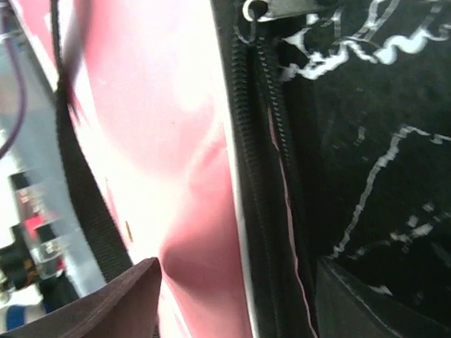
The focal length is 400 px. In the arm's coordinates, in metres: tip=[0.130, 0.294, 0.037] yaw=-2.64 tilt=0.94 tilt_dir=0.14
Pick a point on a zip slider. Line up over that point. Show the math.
Zip slider: pixel (277, 6)
Where the gripper would land: (237, 267)
Error right in the image ~ -0.002 m
Error up in the image ~ 0.086 m
Image right, in the arm's axes = (cos(yaw), sin(yaw)) = (cos(-2.64), sin(-2.64)) = (-0.877, -0.481)
Image up, in the arm's axes = (-sin(yaw), cos(yaw)) = (0.481, -0.877)
Move = error right * image right + error up * image up = -0.002 * (-0.877, -0.481) + 0.086 * (0.481, -0.877) = (0.043, -0.074) m
New position = tip + move = (0.130, 0.294) + (0.043, -0.074) = (0.173, 0.220) m
Length of the move = sqrt(0.043**2 + (-0.074)**2) = 0.086 m
Already lined up (within 0.02 m)? 0.086 >= 0.02, so no
